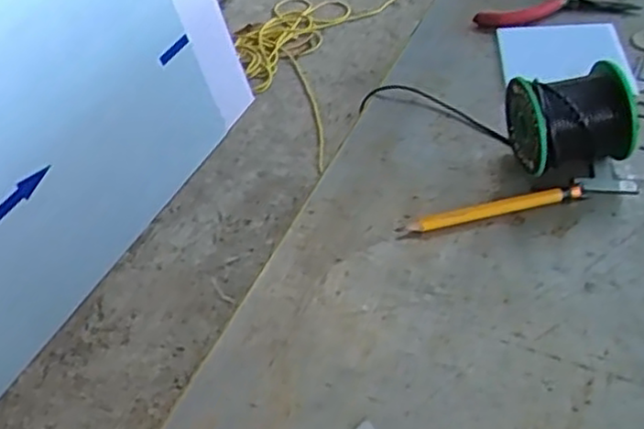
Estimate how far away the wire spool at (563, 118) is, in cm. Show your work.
Endpoints: (506, 131), (636, 106)
Physical span ≈ 9.6 cm
Span in the image = √((636 − 506)² + (131 − 106)²) = 132 px
Focal length ≈ 730 px
Distance from the camera = focal length × physical span ÷ span in the image = 730 × 9.6 ÷ 132 = 53.1 cm
